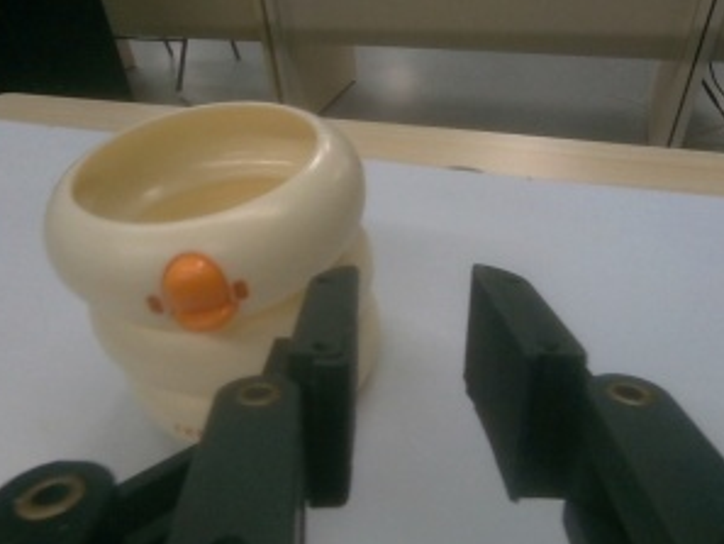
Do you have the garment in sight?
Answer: nope
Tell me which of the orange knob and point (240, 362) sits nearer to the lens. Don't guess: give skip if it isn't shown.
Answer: the orange knob
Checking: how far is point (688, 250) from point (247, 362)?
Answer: 23.3 cm
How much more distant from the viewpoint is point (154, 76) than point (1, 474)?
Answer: 204.4 cm
